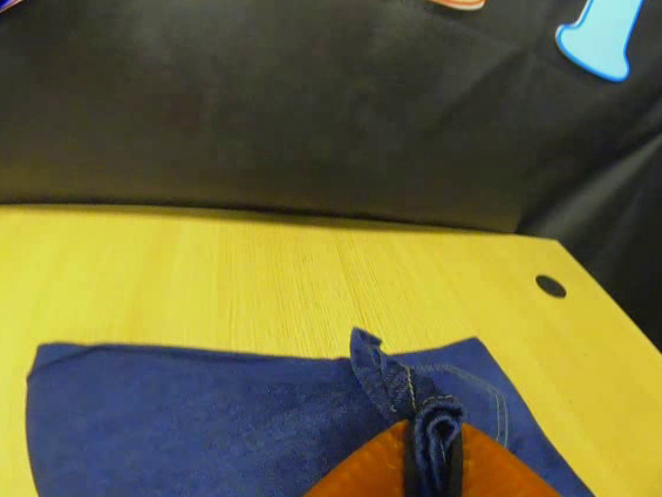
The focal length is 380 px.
Question: Pixel <342, 172> vs the blue jeans at <185, 449>, which is nearer the lens?
Answer: the blue jeans at <185, 449>

Question: Report the depth value at pixel <395, 272>.
Answer: 0.440 metres

Question: Depth-wise, which is further back, pixel <238, 428> or pixel <332, 186>?
Answer: pixel <332, 186>

Question: How much distance separates the camera from pixel <240, 201>?
Answer: 0.456 metres

Question: Determine the additional camera distance of pixel <491, 254> over pixel <424, 113>.
Answer: 0.130 metres

Question: How far away from the viewer does the yellow wooden table at <256, 272> sit?
Answer: 0.398 metres

Question: Tell me the distance between the blue jeans at <185, 449> and the yellow wooden table at <256, 272>.
Answer: 0.232 metres

